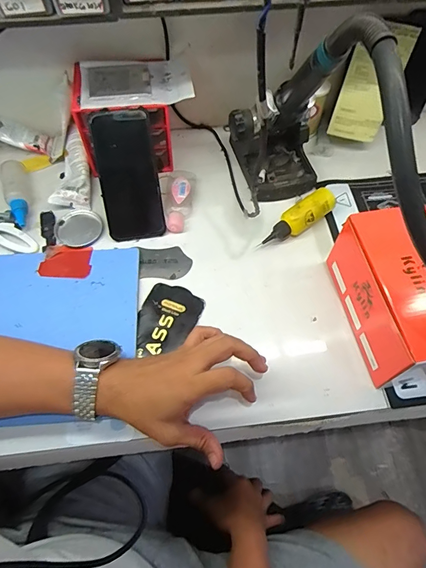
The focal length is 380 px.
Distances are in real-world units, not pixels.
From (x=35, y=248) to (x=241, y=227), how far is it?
11.24 inches

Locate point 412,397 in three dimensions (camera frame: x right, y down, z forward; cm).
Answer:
(22.5, 12.9, 43.4)

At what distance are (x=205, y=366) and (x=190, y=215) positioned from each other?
24.8 centimetres

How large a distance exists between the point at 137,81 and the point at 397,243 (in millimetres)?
379

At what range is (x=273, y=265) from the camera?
0.518 meters

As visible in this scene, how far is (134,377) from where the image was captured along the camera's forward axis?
1.257 ft

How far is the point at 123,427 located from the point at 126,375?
72 millimetres

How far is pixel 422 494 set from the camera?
107.4 cm

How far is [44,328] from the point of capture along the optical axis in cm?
46.8

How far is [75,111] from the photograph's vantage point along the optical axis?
488mm

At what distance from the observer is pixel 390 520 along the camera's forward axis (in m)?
0.574

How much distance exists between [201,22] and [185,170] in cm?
19.2

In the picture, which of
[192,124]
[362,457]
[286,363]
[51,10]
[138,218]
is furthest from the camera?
[362,457]

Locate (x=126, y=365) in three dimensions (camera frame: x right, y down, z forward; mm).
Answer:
(-90, 84, 400)

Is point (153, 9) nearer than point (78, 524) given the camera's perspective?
Yes

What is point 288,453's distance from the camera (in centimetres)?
110.6

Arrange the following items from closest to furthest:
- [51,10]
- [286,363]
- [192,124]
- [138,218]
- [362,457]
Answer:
[51,10] → [286,363] → [138,218] → [192,124] → [362,457]

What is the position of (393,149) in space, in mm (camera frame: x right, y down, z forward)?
(135, -101, 287)

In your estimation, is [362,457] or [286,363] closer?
[286,363]

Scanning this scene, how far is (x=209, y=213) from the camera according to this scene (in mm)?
554

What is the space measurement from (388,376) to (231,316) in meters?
0.188

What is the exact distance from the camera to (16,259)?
512 millimetres

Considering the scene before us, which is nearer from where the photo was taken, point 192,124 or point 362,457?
point 192,124
